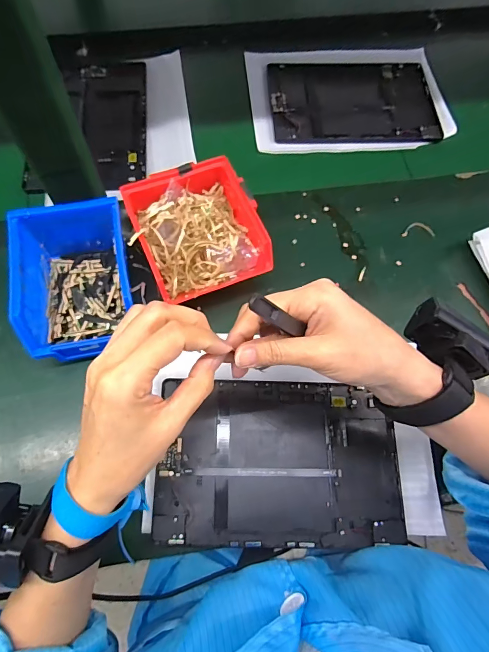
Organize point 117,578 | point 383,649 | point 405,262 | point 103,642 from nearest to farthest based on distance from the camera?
1. point 383,649
2. point 103,642
3. point 405,262
4. point 117,578

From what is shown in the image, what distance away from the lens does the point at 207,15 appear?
86.0 centimetres

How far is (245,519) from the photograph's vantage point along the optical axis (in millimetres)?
311

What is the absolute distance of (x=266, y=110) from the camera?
536 millimetres

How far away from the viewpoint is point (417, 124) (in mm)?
541

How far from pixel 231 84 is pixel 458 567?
63.1 cm

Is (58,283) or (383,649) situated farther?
(58,283)

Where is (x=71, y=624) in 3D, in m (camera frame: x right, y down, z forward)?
(-0.121, 0.209, 0.215)

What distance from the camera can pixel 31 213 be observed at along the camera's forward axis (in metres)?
0.342

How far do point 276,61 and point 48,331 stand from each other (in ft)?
1.720

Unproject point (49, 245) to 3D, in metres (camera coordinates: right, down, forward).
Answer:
(-0.211, -0.085, 0.372)

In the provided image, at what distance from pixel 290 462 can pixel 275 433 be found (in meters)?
0.031

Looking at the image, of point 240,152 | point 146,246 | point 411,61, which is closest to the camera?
point 146,246

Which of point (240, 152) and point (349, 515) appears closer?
point (349, 515)

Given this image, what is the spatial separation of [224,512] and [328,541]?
0.329ft

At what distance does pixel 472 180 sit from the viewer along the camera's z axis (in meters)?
0.494

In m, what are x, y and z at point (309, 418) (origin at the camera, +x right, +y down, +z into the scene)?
(0.066, 0.097, 0.355)

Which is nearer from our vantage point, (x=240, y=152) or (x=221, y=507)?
(x=221, y=507)

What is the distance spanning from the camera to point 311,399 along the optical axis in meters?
0.363

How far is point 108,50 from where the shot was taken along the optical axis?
564 millimetres

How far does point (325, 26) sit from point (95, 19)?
0.521m

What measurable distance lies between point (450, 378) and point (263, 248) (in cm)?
21.1

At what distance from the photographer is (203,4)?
2.777 feet
